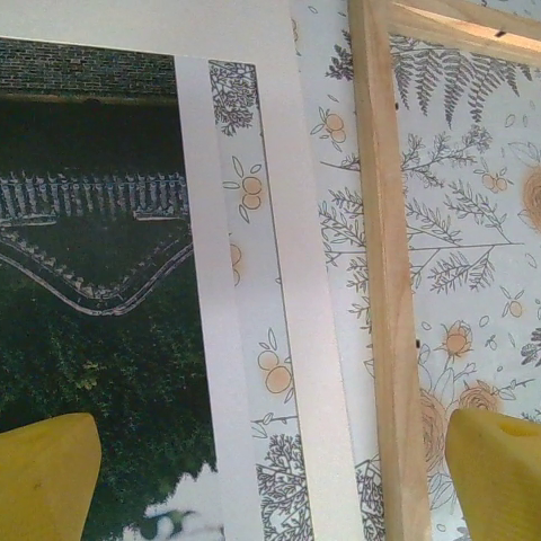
Prompt: The white strip at [209, 220] on the left side of the tool?
Response: yep

Prompt: How much approach distance remains between the fingertips and the white strip at [209, 220]? Give it in millimetres.
Response: ~120 mm

